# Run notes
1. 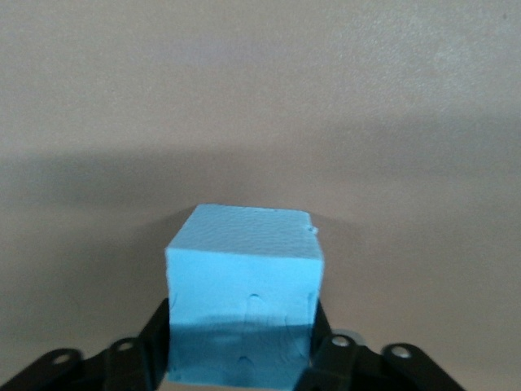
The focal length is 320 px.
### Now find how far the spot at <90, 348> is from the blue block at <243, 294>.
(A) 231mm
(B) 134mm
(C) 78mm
(B) 134mm

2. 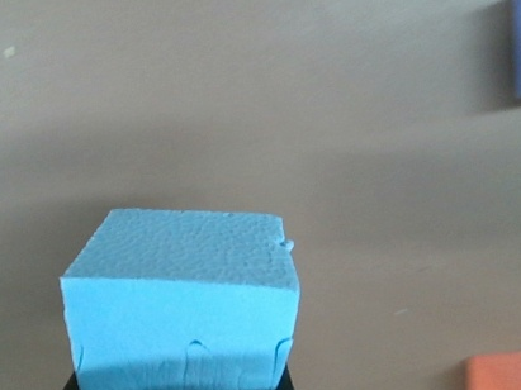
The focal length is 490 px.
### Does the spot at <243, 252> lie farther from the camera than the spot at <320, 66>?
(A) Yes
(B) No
(B) No

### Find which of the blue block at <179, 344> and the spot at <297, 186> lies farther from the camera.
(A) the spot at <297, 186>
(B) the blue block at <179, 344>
(A) the spot at <297, 186>

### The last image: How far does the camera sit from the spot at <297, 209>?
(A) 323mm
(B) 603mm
(A) 323mm

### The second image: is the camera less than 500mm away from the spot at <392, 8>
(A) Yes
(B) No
(A) Yes

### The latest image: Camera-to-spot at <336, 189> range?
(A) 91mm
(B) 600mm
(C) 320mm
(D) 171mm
(C) 320mm

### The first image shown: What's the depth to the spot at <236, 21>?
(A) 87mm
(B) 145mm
(B) 145mm

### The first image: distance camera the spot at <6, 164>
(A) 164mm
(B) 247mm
(A) 164mm

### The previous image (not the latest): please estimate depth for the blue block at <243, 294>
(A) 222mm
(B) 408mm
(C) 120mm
(C) 120mm

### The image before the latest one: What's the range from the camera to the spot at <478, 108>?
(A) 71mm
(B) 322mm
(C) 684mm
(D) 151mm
(D) 151mm

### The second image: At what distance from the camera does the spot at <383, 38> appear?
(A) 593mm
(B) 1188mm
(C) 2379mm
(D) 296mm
(D) 296mm

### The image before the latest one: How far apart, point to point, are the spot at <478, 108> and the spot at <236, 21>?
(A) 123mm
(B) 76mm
(A) 123mm

